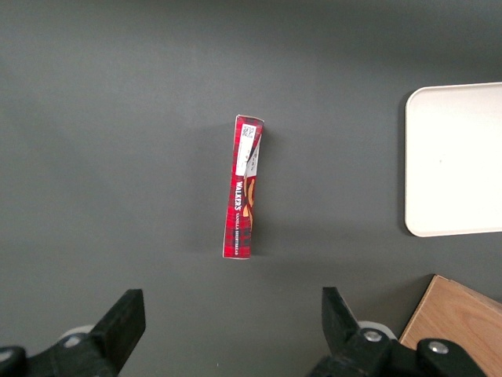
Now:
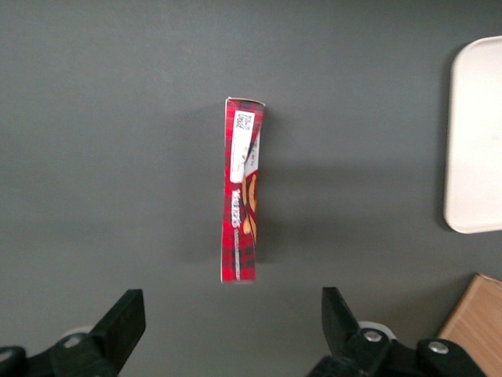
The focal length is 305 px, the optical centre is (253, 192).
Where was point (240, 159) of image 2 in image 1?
[244, 159]
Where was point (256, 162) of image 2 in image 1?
[255, 168]
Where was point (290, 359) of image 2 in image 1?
[276, 346]
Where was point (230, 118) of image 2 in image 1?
[239, 129]
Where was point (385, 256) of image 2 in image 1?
[358, 254]
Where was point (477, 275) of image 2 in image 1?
[435, 275]
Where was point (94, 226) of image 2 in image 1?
[120, 215]
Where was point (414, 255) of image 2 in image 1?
[382, 255]
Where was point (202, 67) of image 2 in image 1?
[218, 95]
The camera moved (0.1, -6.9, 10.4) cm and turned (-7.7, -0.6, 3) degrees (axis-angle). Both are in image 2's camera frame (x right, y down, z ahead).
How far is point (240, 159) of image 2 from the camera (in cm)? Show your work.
Match in image 1: (244, 159)
Lens distortion: small
Without the rotation = (244, 159) rotated by (7.7, 0.6, -3) degrees = (244, 117)
Disparity in y = 117 - 159 = -42 px
Pixels from centre = 117 - 192 = -75 px
Depth = (focal length × move down - pixels from centre × move ahead) / disparity = (305 × (-6.9) - (-75) × 10.4) / (-42) = (-2104.5 - (-780)) / (-42) = -1324.5 / (-42) = 31.5 cm
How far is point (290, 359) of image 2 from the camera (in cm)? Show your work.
Match in image 1: (276, 346)
Lens distortion: small
Without the rotation = (276, 346) rotated by (7.7, 0.6, -3) degrees = (284, 296)
Disparity in y = 296 - 359 = -63 px
Pixels from centre = 296 - 192 = 104 px
Depth = (focal length × move down - pixels from centre × move ahead) / disparity = (305 × (-6.9) - 104 × 10.4) / (-63) = (-2104.5 - 1081.6) / (-63) = -3186.1 / (-63) = 50.6 cm
